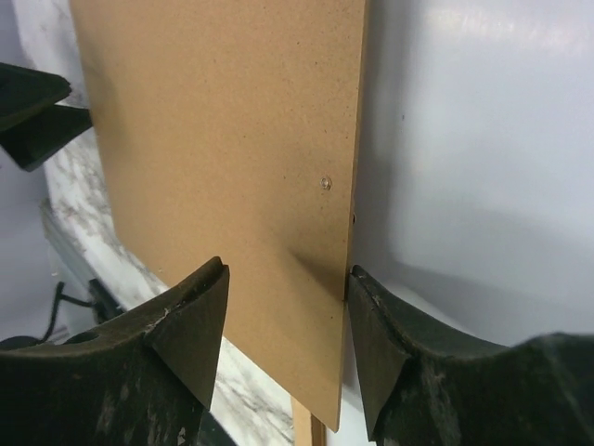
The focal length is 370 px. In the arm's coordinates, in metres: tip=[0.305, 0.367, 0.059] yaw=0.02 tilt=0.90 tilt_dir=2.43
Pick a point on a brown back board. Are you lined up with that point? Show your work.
Brown back board: pixel (225, 99)
Going straight down, the gripper lands at: (315, 259)
Offset right in the picture ≈ -0.058 m
Offset up in the picture ≈ 0.068 m
Picture right, in the arm's axes = (cos(yaw), sin(yaw)) = (cos(0.02), sin(0.02)) = (1.000, 0.020)
Picture up, in the arm's axes = (-sin(yaw), cos(yaw)) = (-0.020, 1.000)
Move = offset right × picture right + offset up × picture up = -0.058 × (1.000, 0.020) + 0.068 × (-0.020, 1.000) = (-0.059, 0.067) m
Target = tip + move = (0.305, 0.367) + (-0.059, 0.067) = (0.246, 0.434) m
Length of the move = √((-0.059)² + 0.067²) = 0.089 m
Lined up (within 0.02 m)? 0.089 ≥ 0.02, so no
